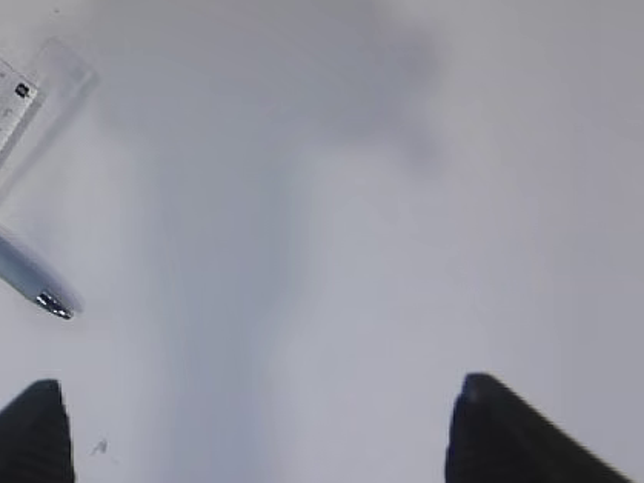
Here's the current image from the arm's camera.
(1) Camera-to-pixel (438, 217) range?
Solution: approx. 12.7 inches
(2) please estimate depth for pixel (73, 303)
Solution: approx. 13.1 inches
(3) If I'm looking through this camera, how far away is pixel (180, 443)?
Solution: approx. 13.2 inches
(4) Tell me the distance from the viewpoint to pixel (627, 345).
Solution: approx. 12.7 inches
